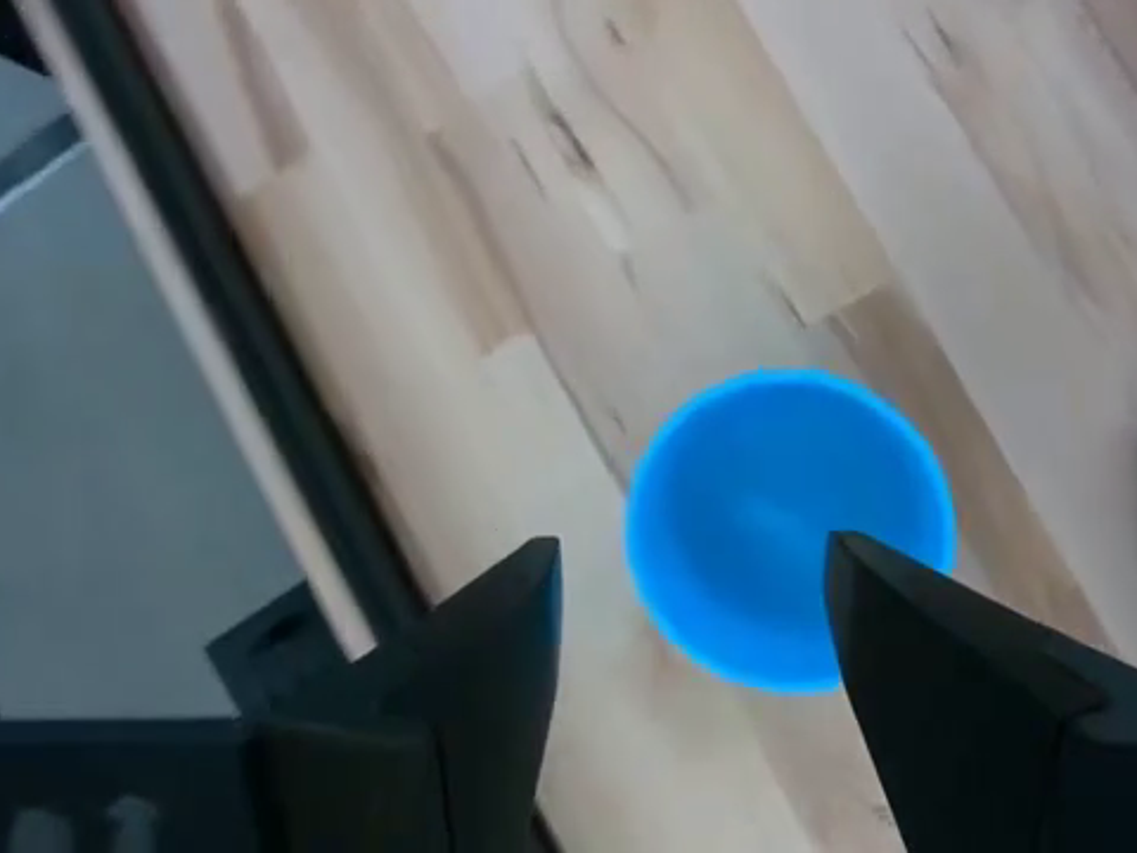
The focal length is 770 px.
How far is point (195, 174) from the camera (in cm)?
34.1
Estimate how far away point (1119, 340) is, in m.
0.27
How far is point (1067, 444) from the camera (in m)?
0.27
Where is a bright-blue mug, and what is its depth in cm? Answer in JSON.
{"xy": [787, 460], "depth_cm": 28.6}
